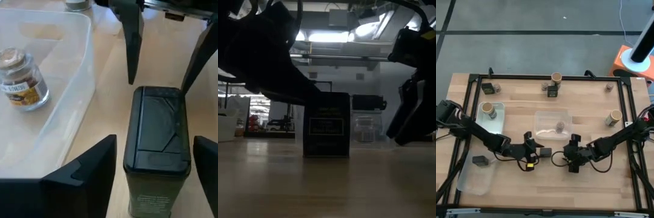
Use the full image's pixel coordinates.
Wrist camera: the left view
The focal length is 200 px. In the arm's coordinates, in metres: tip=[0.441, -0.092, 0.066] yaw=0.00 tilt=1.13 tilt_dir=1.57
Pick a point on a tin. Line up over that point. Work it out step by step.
Tin: at (157, 136)
Going straight down, the gripper lands at: (150, 145)
Error right in the image ≈ 0.002 m
Error up in the image ≈ -0.004 m
Image right, in the arm's axes = (cos(yaw), sin(yaw)) = (cos(0.00), sin(0.00)) = (1.000, 0.000)
Image up, in the arm's axes = (-sin(yaw), cos(yaw)) = (0.000, 1.000)
Move = error right × image right + error up × image up = 0.002 × (1.000, 0.000) + (-0.004) × (0.000, 1.000) = (0.002, -0.004) m
Goal = tip + move = (0.441, -0.092) + (0.002, -0.004) = (0.443, -0.096) m
Distance to move = √(0.002² + (-0.004)²) = 0.004 m
Already lined up (within 0.02 m)? 0.004 < 0.02, so yes
